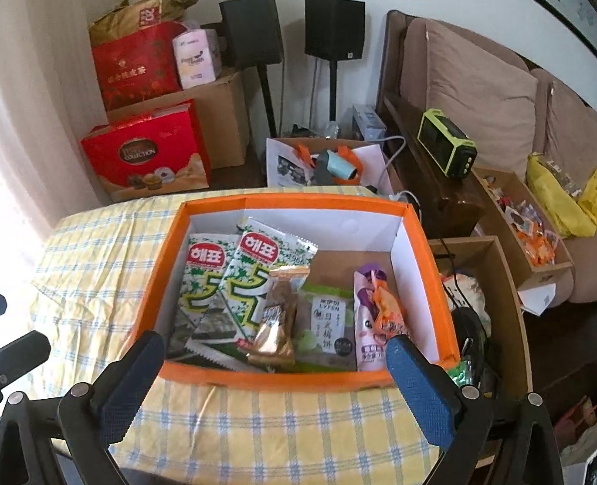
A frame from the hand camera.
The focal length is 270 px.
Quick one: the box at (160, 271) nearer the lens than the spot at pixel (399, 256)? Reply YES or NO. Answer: YES
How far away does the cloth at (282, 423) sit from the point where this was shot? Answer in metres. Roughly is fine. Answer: 0.19 m
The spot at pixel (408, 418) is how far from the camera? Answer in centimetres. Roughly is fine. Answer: 19 cm
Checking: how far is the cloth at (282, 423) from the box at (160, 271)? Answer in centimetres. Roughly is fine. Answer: 17 cm
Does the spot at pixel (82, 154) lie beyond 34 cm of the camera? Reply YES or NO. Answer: YES
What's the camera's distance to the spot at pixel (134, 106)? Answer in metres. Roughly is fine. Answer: 0.55 m
